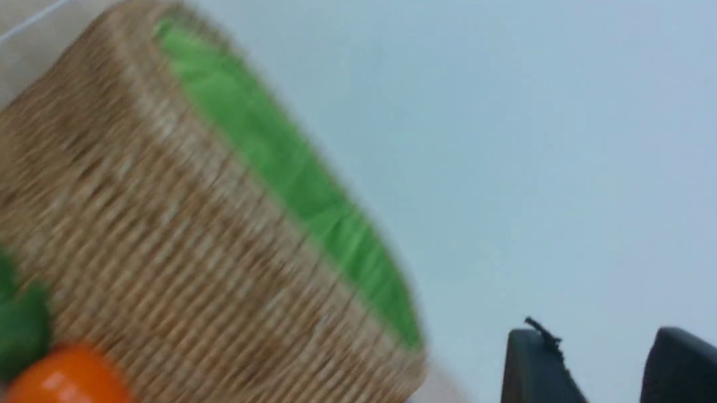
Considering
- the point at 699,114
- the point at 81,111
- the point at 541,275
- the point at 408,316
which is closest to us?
the point at 81,111

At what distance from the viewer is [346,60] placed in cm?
72.2

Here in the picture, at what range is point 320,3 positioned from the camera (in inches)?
27.21

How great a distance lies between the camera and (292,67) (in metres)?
0.726

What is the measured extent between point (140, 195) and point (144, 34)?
0.080 metres

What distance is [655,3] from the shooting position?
0.646 meters

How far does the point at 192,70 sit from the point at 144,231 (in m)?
0.139

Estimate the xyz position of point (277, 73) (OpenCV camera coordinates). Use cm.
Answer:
(-9.7, -15.3, 72.9)

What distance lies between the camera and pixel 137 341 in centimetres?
28.3

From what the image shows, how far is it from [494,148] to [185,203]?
57.5cm

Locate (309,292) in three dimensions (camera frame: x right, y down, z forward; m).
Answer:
(-0.024, 0.044, 0.291)

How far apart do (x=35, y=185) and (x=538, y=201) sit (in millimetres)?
636

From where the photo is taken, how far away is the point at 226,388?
0.994 ft

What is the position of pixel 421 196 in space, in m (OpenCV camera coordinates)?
(0.085, -0.006, 0.815)

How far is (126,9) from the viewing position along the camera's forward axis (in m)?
0.296

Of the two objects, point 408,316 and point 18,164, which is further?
point 408,316

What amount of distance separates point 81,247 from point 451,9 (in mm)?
546

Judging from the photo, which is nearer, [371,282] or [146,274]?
[146,274]

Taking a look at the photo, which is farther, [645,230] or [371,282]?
[645,230]

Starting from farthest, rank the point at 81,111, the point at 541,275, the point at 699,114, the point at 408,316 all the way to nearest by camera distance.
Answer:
the point at 541,275 > the point at 699,114 > the point at 408,316 > the point at 81,111

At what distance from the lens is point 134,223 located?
26.0 centimetres

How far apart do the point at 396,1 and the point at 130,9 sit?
0.445 metres

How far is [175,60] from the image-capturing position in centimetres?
35.7
